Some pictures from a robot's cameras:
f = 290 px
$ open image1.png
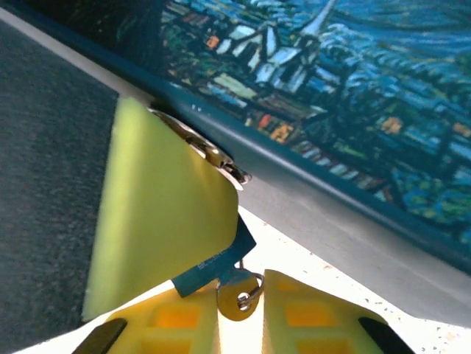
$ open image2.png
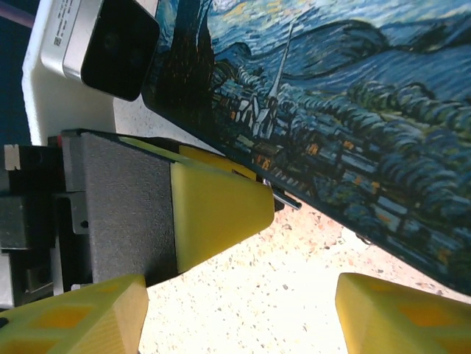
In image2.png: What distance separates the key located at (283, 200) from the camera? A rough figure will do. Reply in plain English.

Estimated at 14 centimetres.

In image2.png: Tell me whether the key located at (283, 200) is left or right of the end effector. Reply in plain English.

Confirmed: right.

